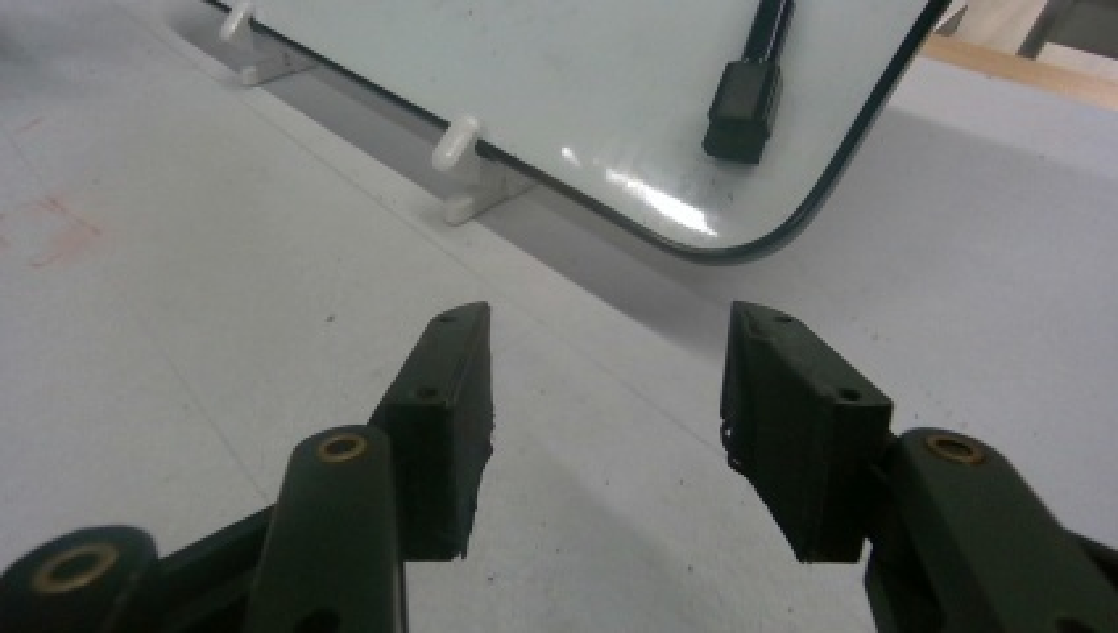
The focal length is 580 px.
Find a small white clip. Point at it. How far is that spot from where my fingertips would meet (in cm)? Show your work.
Where the fingertips would meet: pixel (603, 349), depth ≈ 11.2 cm
Small white clip: pixel (494, 183), depth ≈ 22.3 cm
Forward = object depth - fingertip depth = 22.3 - 11.2 = 11.1 cm
Right of the fingertips ≈ -3.3 cm
Down from the fingertips ≈ -5.8 cm
Distance = √(forward² + right² + down²) = √(11.1² + (-3.3)² + (-5.8)²) = 13.0 cm
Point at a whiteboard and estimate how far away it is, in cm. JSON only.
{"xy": [584, 77], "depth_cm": 19.0}
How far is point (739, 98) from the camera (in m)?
0.16
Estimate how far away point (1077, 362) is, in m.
0.18
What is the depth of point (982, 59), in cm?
35.7
